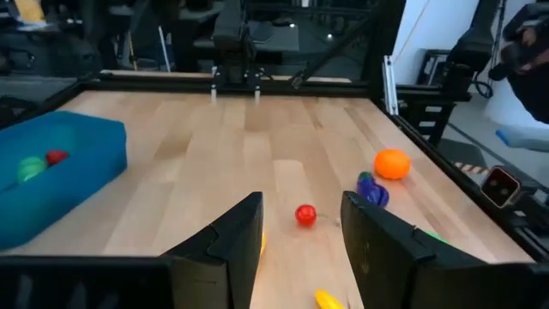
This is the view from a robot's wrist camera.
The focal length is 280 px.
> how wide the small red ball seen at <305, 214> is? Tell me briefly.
The width of the small red ball seen at <305, 214> is 24 mm.
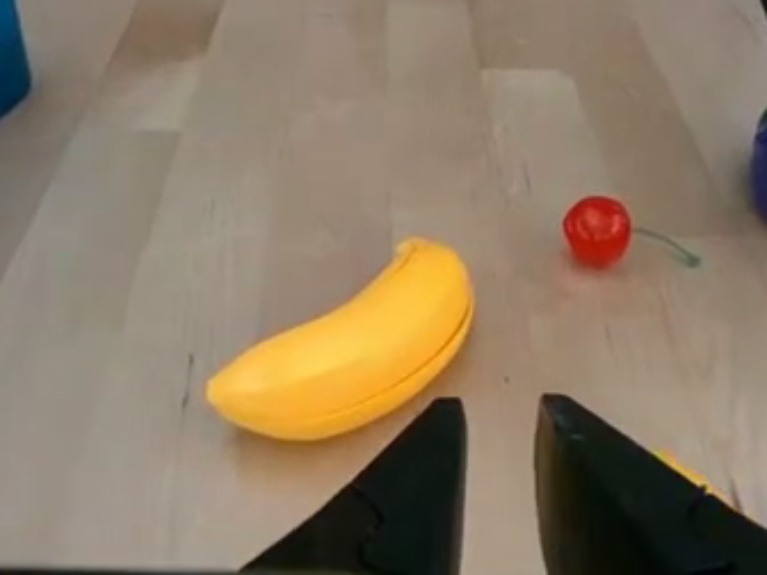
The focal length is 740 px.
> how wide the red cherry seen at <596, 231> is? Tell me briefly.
The width of the red cherry seen at <596, 231> is 24 mm.
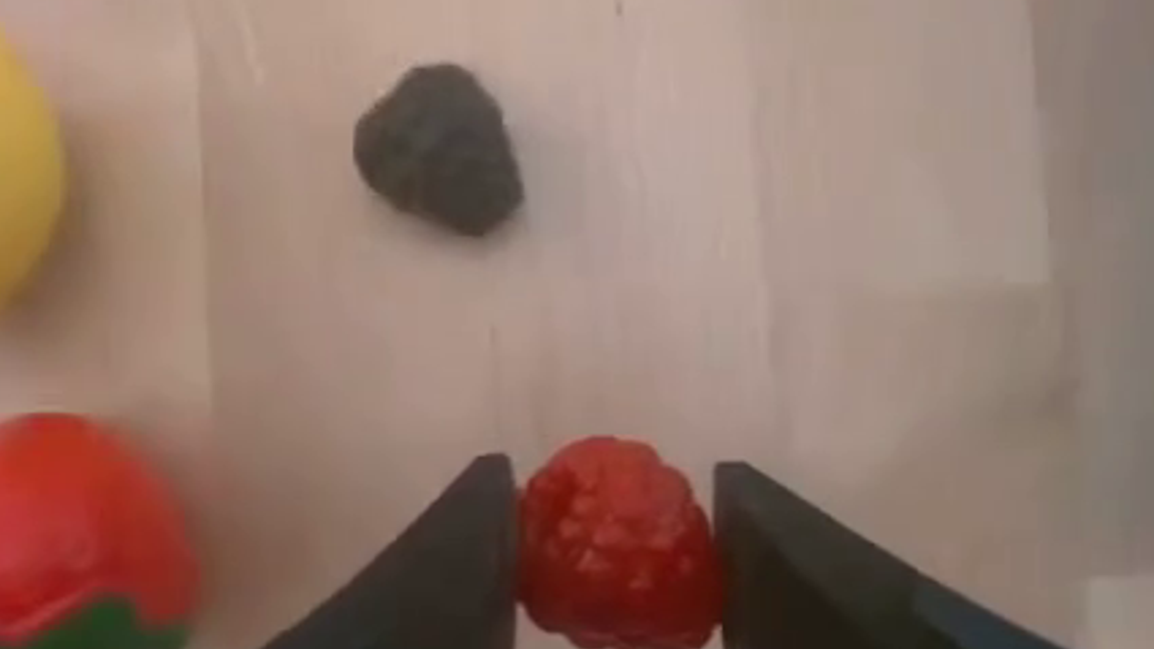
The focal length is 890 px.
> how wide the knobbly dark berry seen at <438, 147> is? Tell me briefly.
The width of the knobbly dark berry seen at <438, 147> is 26 mm.
